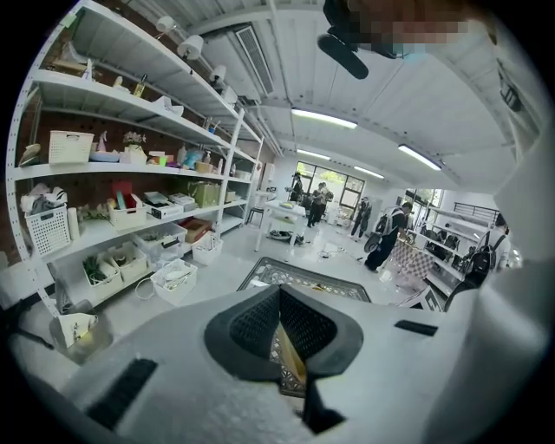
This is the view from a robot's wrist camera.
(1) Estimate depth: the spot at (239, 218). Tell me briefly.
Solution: The distance from the camera to the spot at (239, 218) is 2.82 m.
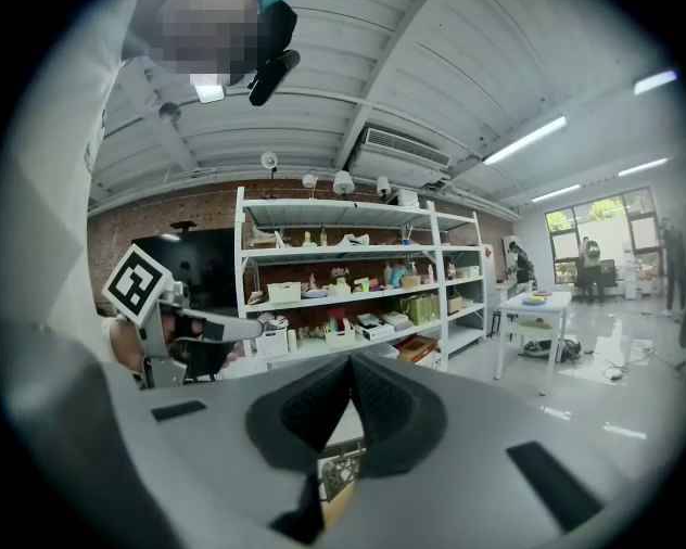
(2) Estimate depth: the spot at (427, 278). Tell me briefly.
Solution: The distance from the camera to the spot at (427, 278) is 1.77 m.
